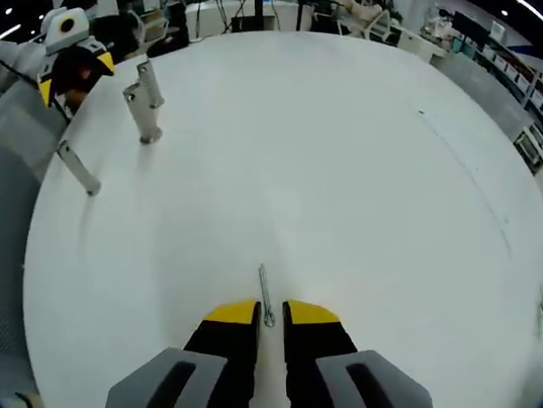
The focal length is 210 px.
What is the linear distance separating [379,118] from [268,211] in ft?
0.673

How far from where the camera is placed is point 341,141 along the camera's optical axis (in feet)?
0.679

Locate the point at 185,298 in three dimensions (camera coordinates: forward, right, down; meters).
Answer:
(0.119, -0.054, 0.060)

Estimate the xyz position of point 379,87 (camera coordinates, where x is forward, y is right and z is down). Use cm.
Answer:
(30.4, 19.3, -20.6)

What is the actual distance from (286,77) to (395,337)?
0.339 m

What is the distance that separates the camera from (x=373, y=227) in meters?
0.155

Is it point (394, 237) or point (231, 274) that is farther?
point (394, 237)

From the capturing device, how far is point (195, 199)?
0.160 meters

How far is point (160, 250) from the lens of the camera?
13.5cm

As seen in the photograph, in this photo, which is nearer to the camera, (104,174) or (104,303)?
(104,303)

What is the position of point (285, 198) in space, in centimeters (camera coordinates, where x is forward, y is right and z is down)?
(16.5, 1.1, -0.4)

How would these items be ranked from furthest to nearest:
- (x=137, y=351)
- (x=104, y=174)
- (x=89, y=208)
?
(x=104, y=174)
(x=89, y=208)
(x=137, y=351)

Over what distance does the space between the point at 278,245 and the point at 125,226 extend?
0.122m

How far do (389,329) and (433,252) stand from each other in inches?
3.16

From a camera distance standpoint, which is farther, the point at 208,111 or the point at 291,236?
the point at 208,111

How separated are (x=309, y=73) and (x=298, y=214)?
26.8cm

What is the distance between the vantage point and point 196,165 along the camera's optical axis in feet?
0.586

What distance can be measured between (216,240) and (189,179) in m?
0.061

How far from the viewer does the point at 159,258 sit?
13.2 centimetres

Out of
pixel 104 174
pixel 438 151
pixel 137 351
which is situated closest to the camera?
pixel 137 351

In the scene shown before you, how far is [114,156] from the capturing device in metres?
0.184

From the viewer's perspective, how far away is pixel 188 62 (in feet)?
1.068

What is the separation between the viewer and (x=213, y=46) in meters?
0.385
